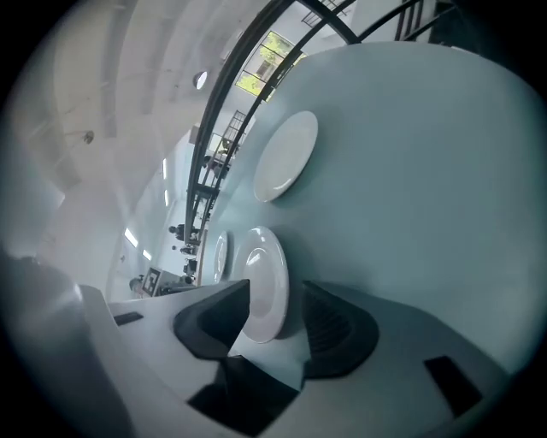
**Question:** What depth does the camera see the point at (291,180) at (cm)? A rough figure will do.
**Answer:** 16

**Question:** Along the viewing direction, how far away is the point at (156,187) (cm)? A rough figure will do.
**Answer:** 448

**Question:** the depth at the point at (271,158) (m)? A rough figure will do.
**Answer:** 0.23

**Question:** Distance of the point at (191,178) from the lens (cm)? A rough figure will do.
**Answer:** 91

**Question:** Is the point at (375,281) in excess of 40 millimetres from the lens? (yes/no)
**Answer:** yes

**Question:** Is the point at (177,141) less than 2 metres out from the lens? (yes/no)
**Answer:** no

